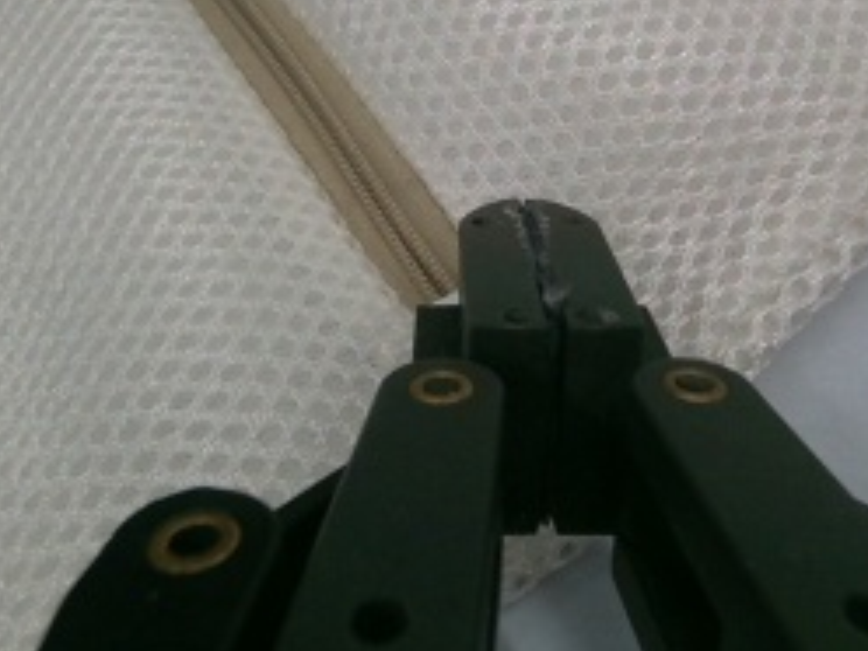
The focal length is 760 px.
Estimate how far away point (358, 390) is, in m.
0.093
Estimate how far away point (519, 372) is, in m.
0.076
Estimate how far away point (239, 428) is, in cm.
9.1
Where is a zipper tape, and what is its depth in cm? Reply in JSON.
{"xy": [316, 124], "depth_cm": 12.1}
